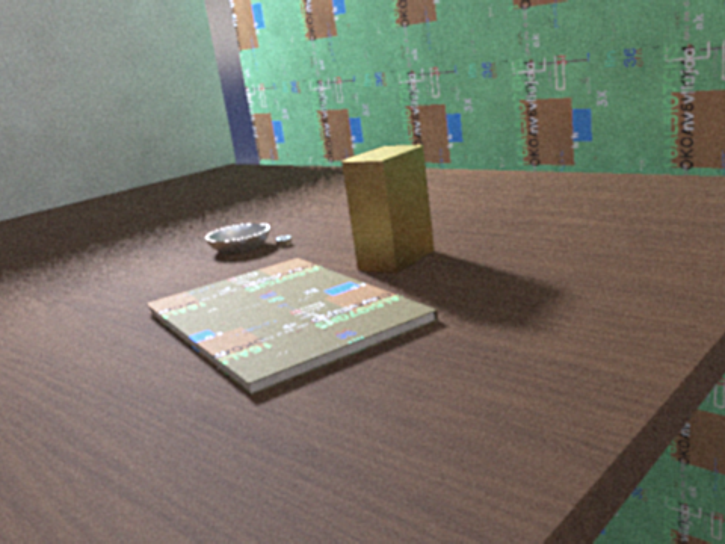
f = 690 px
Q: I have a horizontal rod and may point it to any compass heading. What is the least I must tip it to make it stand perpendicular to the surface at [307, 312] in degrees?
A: approximately 90°
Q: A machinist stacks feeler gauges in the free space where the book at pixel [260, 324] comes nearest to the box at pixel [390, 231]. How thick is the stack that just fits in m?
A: approximately 0.03 meters
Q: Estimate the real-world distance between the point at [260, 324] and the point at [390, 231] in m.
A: approximately 0.16 meters
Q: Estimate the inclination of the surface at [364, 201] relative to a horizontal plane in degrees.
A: approximately 90°
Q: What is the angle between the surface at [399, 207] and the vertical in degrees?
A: approximately 0°
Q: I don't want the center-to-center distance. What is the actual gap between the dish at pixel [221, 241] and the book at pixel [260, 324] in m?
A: approximately 0.10 meters
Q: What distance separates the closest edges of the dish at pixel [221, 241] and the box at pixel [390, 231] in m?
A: approximately 0.16 meters
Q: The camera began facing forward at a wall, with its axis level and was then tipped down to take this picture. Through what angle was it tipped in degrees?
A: approximately 18°
